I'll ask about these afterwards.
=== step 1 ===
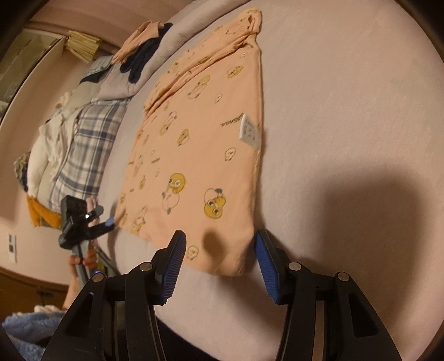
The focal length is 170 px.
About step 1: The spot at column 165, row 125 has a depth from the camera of 247 millimeters.
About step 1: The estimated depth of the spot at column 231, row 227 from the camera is 115 millimeters.
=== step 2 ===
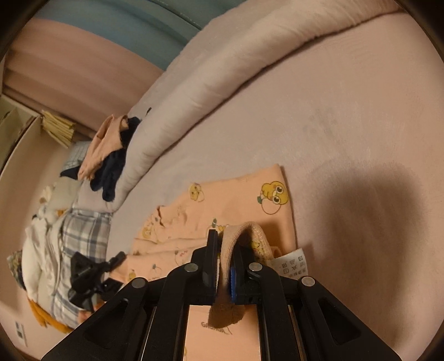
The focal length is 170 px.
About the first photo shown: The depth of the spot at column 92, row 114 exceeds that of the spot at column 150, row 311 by 556 millimeters.
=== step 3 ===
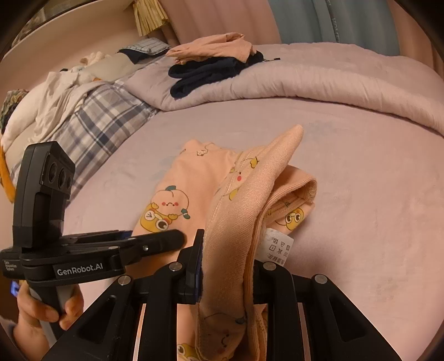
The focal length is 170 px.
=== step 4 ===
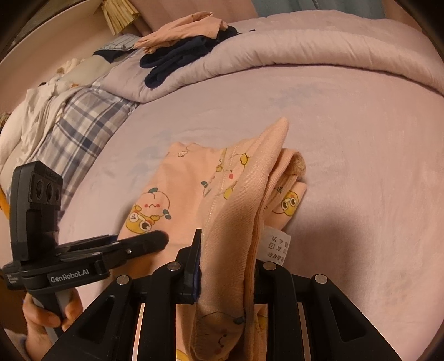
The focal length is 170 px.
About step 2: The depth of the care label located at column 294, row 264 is 104 millimeters.
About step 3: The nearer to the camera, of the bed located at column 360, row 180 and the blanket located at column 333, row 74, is the bed.
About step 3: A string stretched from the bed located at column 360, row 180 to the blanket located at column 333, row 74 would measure 275 millimeters.
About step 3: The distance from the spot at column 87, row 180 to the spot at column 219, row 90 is 516 millimeters.
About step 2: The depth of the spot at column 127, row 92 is 785 millimeters.
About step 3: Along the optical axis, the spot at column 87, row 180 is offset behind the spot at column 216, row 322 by 376 millimeters.
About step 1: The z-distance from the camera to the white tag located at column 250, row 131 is 113 millimeters.
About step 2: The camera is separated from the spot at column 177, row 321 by 45 millimeters.
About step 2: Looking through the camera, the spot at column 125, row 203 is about 516 millimeters away.
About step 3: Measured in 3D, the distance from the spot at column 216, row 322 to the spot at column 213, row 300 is 14 millimeters.
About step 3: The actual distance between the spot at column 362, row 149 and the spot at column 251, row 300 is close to 263 millimeters.
